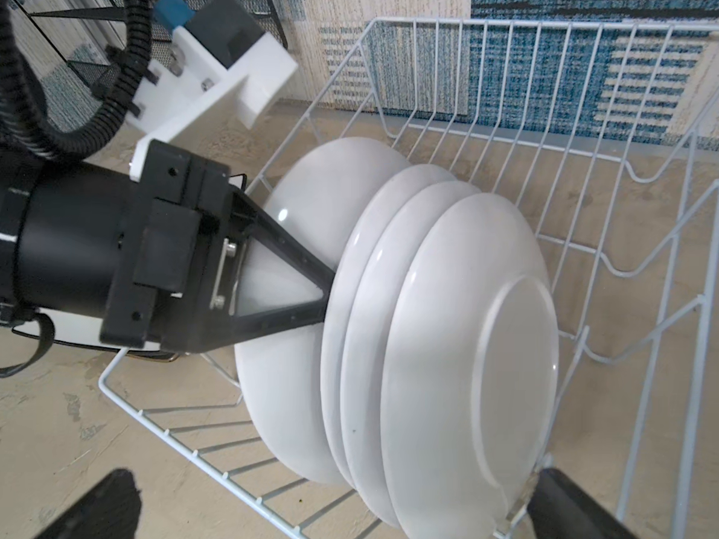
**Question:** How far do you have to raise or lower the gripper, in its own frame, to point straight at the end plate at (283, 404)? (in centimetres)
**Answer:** 6.3 cm down.

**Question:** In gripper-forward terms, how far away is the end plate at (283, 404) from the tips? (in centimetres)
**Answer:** Roughly 9.3 cm.

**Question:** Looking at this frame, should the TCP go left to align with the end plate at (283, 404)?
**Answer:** Yes.

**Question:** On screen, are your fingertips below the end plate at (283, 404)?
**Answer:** Yes.

